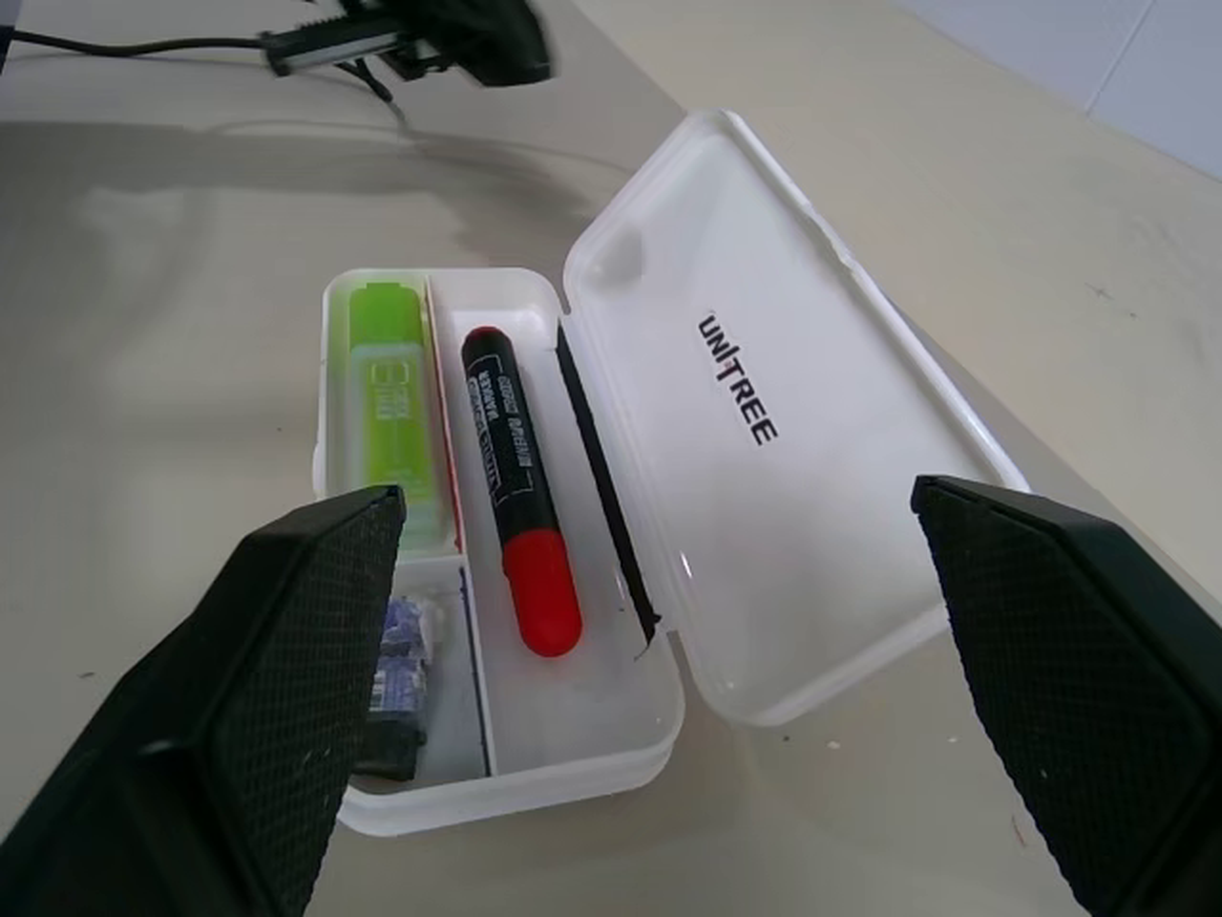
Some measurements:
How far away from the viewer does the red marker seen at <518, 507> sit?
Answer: 0.226 meters
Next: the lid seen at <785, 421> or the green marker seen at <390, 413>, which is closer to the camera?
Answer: the lid
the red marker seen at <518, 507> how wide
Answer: 0.017 meters
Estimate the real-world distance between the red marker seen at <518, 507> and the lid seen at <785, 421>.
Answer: 0.083 meters
